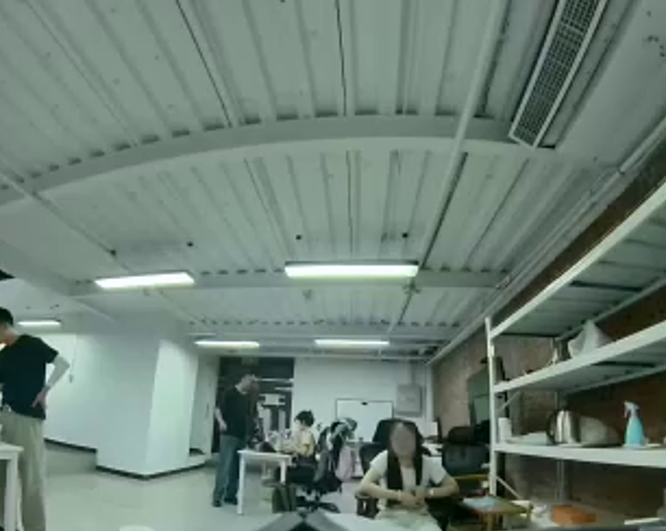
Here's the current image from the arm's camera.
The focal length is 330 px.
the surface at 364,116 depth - 1.963 m
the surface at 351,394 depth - 5.634 m
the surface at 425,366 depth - 5.858 m
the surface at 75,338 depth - 4.875 m
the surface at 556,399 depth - 2.227 m
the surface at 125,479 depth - 3.537 m
